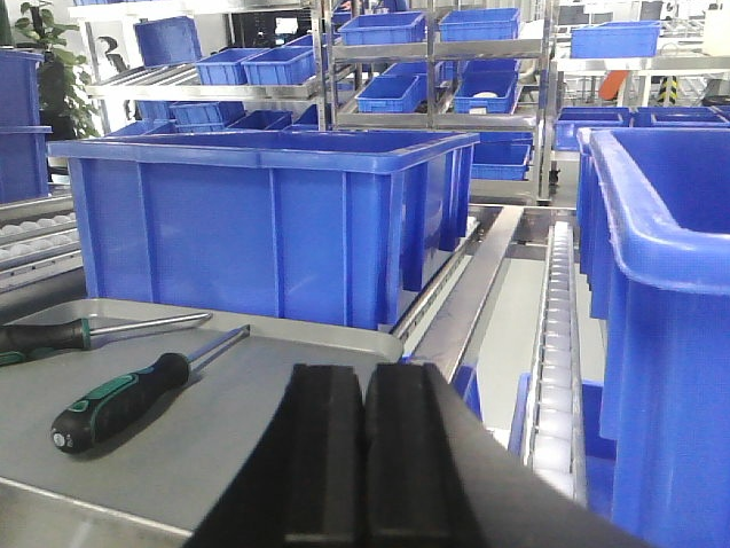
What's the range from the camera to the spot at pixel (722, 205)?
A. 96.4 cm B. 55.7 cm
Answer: B
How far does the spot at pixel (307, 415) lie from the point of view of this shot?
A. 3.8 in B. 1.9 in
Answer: A
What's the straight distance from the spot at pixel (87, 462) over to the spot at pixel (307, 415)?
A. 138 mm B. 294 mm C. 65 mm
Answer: B
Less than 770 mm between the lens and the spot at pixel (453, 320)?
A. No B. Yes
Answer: B
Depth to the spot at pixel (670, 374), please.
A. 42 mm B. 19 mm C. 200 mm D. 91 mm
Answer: C
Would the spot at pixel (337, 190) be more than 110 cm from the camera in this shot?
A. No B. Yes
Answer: A
